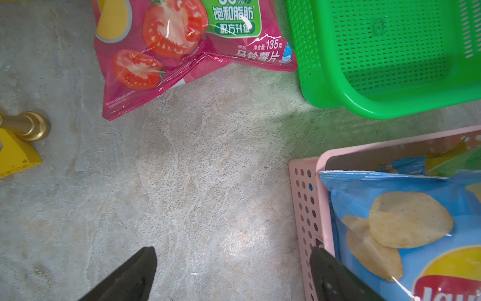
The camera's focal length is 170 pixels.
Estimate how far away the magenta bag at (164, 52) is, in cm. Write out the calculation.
True span ≈ 16.6 cm
Opposite edges: (98, 60), (284, 38)
Span in pixels = √((284 - 98)² + (60 - 38)²) = 187 px
Depth = focal length · true span / span in pixels = 170 · 16.6 / 187 = 15.1 cm
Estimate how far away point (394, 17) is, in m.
0.279
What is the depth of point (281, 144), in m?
0.243
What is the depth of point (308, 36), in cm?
20.2
